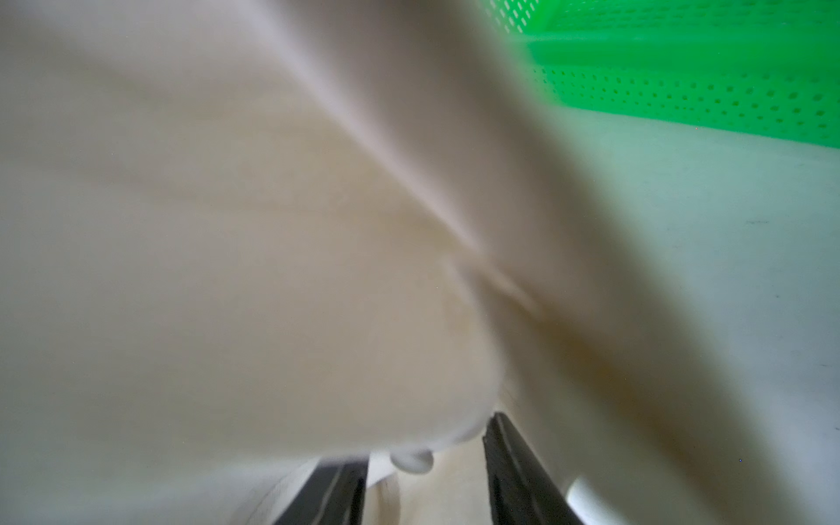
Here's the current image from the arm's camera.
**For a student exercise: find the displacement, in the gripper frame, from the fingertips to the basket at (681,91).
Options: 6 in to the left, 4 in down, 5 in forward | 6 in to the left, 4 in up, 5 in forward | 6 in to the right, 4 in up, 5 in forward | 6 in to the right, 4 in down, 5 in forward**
6 in to the right, 4 in up, 5 in forward

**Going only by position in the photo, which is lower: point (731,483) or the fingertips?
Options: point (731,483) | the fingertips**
point (731,483)

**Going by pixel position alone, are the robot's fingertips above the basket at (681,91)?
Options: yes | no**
no

